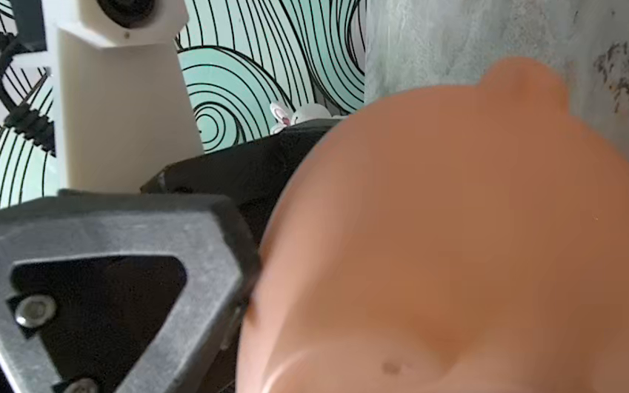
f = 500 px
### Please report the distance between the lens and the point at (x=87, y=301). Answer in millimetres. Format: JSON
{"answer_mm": 142}

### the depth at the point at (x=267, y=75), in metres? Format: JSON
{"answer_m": 0.661}

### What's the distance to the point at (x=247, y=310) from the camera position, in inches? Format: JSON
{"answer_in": 4.2}

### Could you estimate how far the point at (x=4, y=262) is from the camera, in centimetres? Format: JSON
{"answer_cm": 13.6}

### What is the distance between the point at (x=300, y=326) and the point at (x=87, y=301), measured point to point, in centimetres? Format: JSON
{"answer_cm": 7.7}

